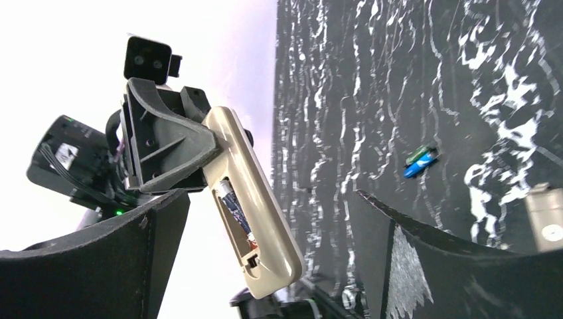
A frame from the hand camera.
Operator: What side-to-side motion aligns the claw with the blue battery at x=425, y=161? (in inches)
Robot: Right by 6 inches
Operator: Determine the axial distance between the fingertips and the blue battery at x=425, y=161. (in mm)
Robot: About 116 millimeters
